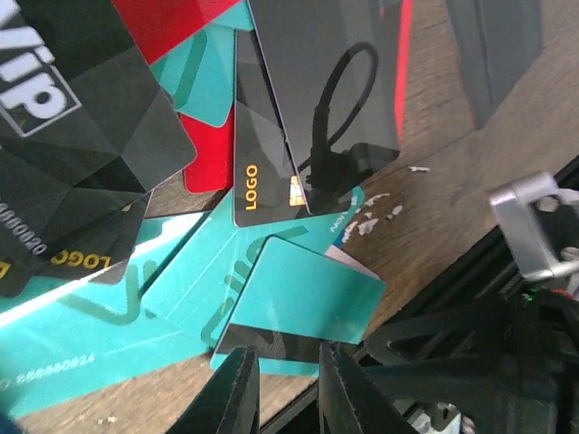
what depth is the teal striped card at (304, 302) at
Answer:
168 millimetres
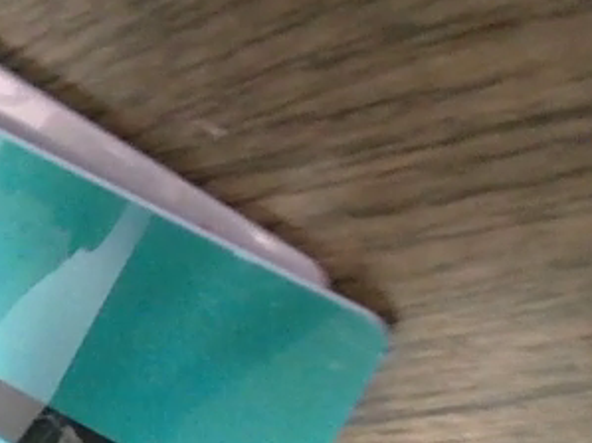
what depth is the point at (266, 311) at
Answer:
67 millimetres
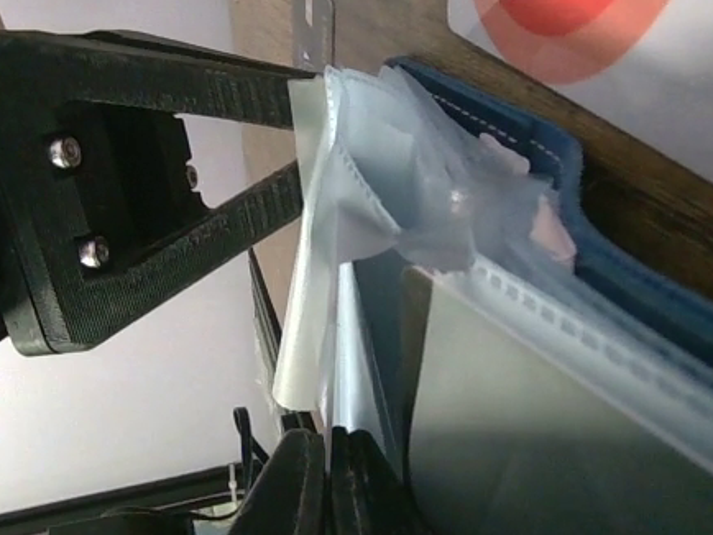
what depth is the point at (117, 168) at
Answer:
138 millimetres
